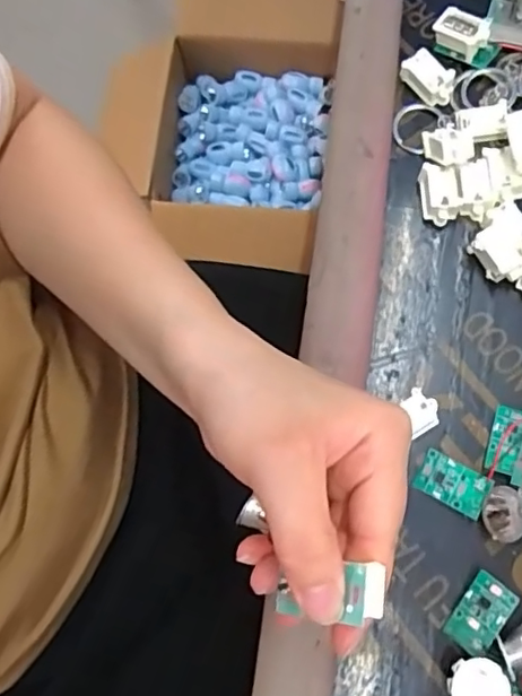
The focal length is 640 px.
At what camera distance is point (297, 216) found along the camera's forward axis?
91.8 cm

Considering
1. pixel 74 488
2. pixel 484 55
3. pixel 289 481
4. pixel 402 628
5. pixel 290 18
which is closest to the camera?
pixel 289 481

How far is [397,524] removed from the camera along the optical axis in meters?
0.228

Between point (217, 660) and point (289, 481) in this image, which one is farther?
point (217, 660)

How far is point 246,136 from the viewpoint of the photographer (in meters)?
1.032

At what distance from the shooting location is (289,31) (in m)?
0.990

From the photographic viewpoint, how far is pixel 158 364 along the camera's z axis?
0.908ft

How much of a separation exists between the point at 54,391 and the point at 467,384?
0.232 meters

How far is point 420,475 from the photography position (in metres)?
0.293

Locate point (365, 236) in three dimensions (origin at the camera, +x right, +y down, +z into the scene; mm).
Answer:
(53, -56, 320)

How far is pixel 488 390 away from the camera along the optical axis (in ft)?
0.984

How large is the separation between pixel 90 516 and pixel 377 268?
21.9cm

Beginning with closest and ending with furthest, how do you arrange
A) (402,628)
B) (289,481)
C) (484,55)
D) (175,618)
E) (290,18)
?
(289,481) < (402,628) < (484,55) < (175,618) < (290,18)

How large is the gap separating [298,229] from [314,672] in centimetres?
71.4

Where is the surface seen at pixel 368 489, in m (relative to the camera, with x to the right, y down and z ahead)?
(0.039, 0.050, 0.226)

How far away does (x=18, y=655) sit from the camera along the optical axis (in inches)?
14.66

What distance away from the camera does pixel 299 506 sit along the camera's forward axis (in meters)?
0.210

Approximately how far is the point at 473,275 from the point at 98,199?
0.194 m

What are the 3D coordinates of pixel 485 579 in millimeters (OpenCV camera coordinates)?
(96, 99, 267)

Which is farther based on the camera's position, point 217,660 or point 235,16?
point 235,16

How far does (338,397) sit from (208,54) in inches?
38.72

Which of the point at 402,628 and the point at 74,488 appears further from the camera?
the point at 74,488

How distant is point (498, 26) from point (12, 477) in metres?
0.357
